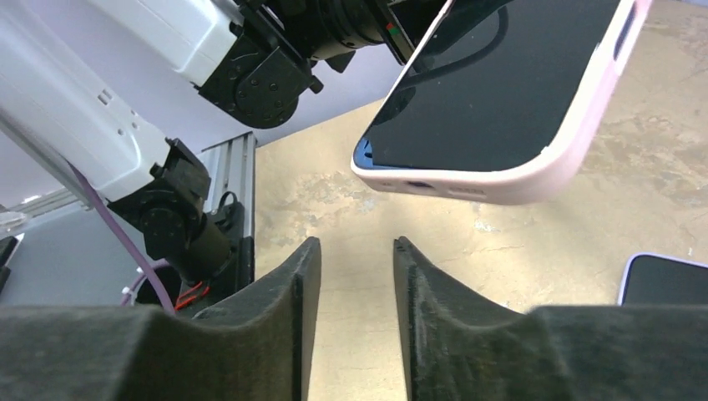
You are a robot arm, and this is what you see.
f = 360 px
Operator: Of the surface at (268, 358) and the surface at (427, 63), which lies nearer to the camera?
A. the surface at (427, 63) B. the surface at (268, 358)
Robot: B. the surface at (268, 358)
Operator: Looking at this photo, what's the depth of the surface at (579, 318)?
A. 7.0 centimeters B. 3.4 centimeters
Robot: B. 3.4 centimeters
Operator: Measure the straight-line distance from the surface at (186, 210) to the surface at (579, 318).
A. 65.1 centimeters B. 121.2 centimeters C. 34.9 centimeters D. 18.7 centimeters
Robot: C. 34.9 centimeters
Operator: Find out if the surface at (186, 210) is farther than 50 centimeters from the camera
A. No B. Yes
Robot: A. No
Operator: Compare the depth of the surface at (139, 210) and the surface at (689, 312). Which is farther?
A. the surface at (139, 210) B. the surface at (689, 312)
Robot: A. the surface at (139, 210)
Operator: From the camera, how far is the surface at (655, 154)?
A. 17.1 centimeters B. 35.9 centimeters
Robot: B. 35.9 centimeters
